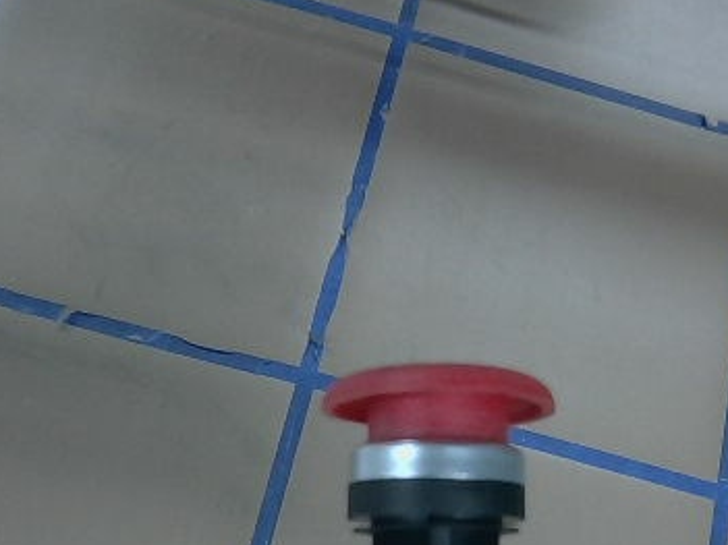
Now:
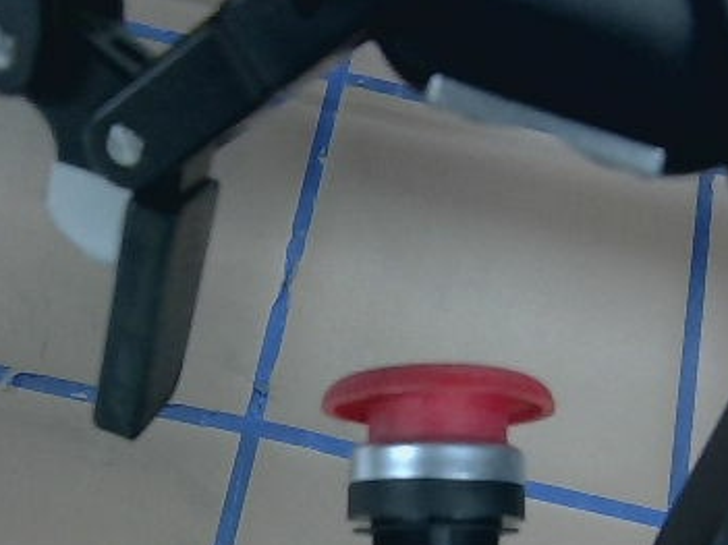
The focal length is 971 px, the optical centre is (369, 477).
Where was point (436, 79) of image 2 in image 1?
moved
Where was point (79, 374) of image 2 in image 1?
[135, 315]
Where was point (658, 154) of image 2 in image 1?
moved
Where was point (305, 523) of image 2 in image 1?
hidden
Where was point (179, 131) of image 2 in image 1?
moved
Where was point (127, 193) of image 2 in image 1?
moved
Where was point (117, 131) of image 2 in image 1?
moved
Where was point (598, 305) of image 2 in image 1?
[655, 274]
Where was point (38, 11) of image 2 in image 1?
moved
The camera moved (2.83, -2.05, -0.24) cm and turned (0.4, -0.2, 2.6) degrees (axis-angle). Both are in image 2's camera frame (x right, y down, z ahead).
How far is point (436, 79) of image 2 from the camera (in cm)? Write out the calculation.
Same point in image 1: it moved, so can't triangulate
Depth ~ 12.0 cm
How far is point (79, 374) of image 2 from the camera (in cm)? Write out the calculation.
Same point in image 1: (135, 315)
Lens distortion: small
Corrected for the turn = (135, 315) rotated by (-0.4, 0.2, -2.6) degrees = (132, 333)
Parallax in x = 132 - 79 = 53 px
Pixels from centre = 132 - 369 = -237 px
Depth = (focal length * move right - pixels from centre * move ahead) / parallax = (971 * 2.83 - (-237) * (-0.24)) / 53 = (2747.93 - 56.88) / 53 = 2691.05 / 53 = 50.8 cm
